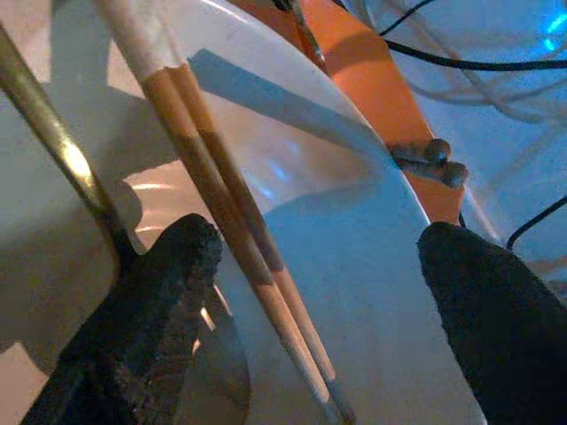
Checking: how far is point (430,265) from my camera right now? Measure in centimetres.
9.5 centimetres
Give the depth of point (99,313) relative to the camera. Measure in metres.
0.063 metres
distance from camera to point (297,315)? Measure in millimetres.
98 millimetres
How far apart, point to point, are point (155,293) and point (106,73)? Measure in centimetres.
6.8 centimetres
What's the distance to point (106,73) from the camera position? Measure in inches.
3.9 inches
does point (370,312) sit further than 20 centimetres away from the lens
no
